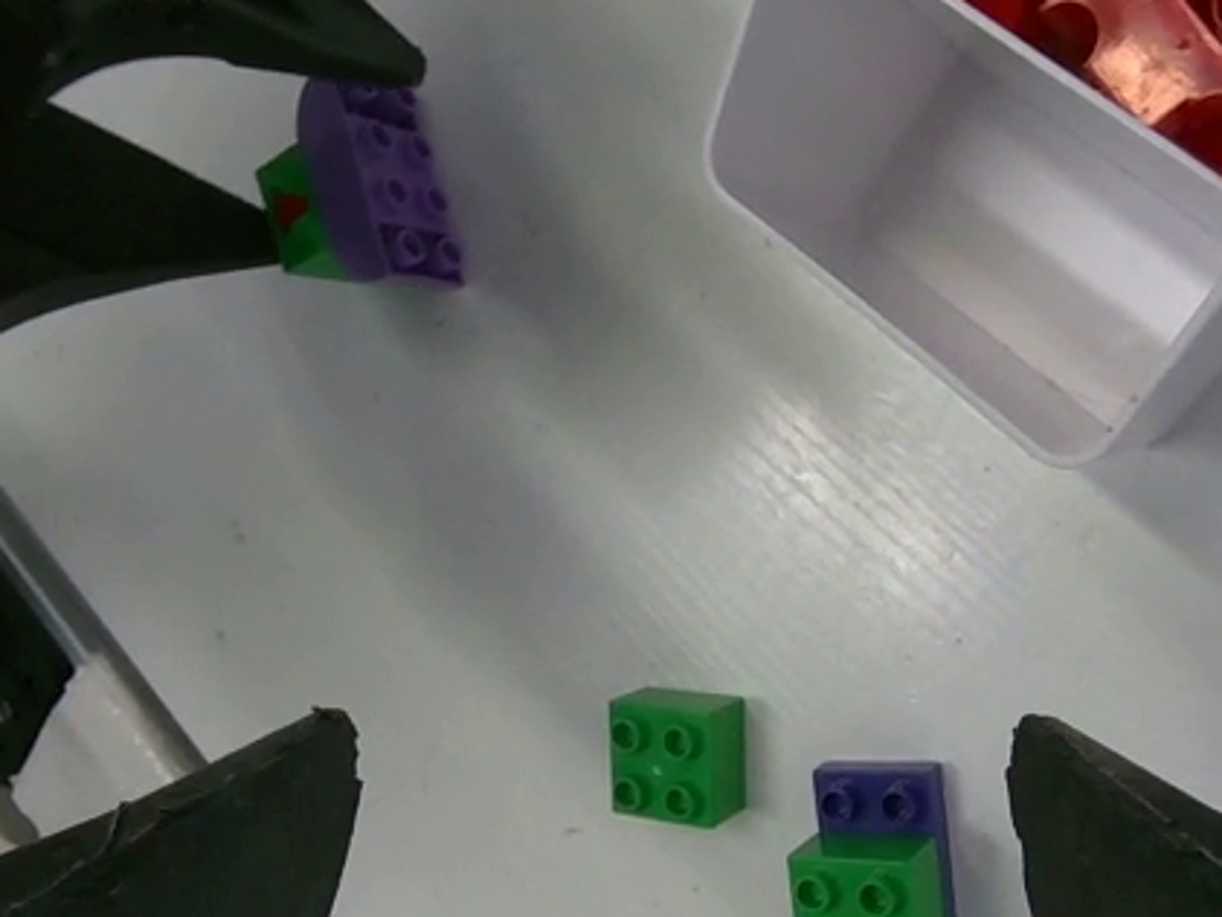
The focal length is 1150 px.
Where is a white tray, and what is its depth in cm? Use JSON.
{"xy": [1002, 210], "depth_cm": 25.5}
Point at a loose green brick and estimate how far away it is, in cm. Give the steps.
Position in the image: (677, 758)
Endpoints: (611, 758), (744, 758)
Span in pixels = 744 - 611 = 133 px
True span ≈ 3.6 cm
Distance from the camera = focal length × true span / span in pixels = 1150 × 3.6 / 133 = 31.1 cm
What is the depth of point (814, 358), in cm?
28.5
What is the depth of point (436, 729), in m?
0.36
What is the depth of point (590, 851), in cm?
34.1
